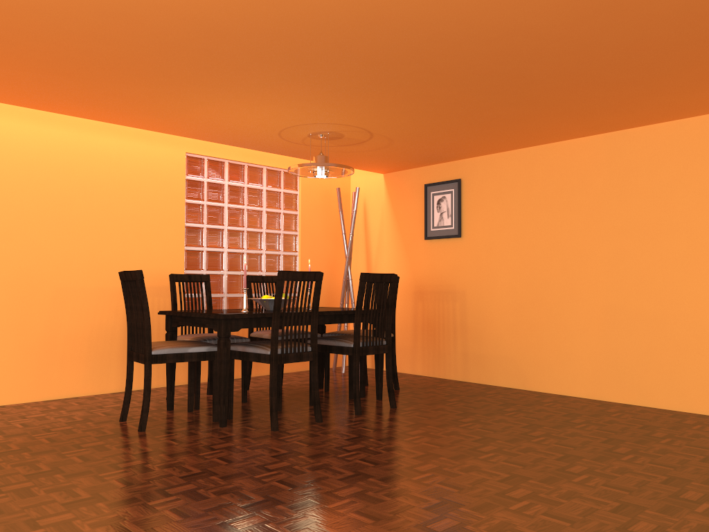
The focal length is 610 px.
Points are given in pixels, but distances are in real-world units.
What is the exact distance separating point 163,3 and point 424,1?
36.3 inches

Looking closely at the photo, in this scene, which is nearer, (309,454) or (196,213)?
(309,454)

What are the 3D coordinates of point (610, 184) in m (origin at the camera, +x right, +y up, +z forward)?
(1.63, 0.52, 3.92)

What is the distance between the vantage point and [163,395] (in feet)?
13.3

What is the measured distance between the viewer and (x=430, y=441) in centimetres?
286

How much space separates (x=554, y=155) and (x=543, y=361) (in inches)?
55.7

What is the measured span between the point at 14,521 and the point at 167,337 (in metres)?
1.74

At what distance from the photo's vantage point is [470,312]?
4.68m

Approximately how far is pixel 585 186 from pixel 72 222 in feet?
11.0

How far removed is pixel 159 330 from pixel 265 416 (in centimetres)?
139

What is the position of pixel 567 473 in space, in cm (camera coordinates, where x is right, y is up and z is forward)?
(82, -80, 237)

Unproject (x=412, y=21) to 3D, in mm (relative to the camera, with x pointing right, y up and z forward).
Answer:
(217, 918, 2309)

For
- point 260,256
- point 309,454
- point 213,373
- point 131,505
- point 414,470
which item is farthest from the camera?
point 260,256

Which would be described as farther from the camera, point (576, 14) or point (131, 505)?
point (576, 14)

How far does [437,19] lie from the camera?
2.28 meters

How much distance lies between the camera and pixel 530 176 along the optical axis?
4.34 m

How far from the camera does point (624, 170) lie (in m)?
3.86

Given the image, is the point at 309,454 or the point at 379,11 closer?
the point at 379,11

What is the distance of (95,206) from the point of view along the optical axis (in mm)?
4099

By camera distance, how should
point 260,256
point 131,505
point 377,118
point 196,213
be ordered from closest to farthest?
point 131,505
point 377,118
point 196,213
point 260,256

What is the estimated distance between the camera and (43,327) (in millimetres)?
3856

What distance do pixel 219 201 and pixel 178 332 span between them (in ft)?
3.45

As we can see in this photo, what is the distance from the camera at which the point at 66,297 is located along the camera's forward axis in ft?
13.0
